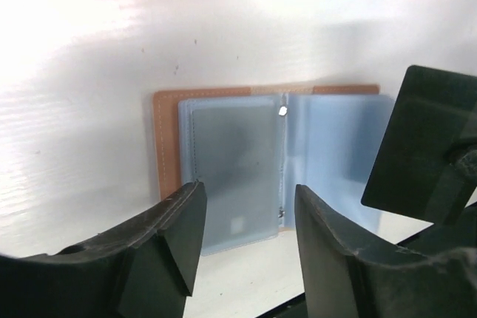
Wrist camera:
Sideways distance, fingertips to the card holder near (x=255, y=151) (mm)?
2 to the right
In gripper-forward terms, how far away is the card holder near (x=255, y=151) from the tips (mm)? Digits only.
47
